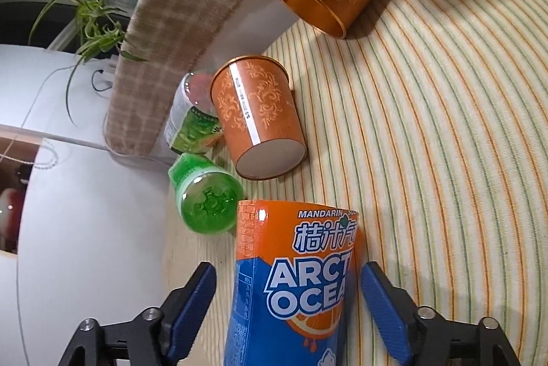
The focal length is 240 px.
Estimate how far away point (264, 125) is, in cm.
14.8
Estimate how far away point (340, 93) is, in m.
0.162
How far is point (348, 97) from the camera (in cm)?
15.6
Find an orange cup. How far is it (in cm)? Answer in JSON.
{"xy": [251, 94], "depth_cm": 15.5}
